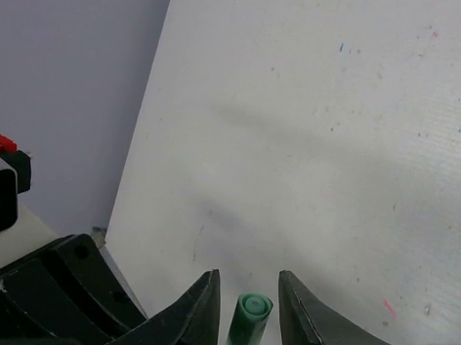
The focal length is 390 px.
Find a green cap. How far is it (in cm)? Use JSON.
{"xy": [254, 308], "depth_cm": 12.9}
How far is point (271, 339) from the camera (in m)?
0.315
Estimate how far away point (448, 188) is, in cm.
21.9
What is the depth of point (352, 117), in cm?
27.8
